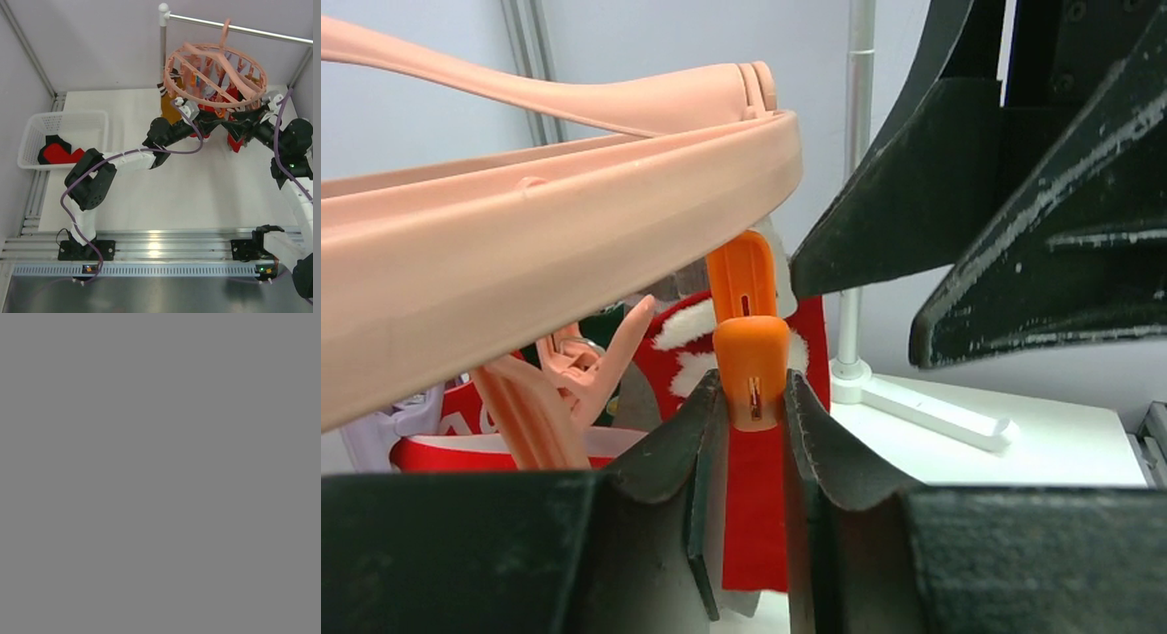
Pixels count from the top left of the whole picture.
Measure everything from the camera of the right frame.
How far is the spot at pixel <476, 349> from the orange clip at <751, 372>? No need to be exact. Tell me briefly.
distance from the spot at pixel <476, 349> to the orange clip at <751, 372> is roughly 7 centimetres
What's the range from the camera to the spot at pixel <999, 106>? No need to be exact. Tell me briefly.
From the viewpoint of this photo, the spot at pixel <999, 106> is 17 centimetres away.
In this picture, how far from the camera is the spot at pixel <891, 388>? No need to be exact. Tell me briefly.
Relative to the camera, the spot at pixel <891, 388> sits at a depth of 58 centimetres.
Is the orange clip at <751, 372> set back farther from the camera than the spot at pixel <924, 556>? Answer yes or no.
Yes.
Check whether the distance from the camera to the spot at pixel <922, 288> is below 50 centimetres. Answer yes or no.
No.
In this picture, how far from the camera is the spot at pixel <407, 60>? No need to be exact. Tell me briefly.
The z-distance from the camera to the spot at pixel <407, 60> is 15 centimetres.
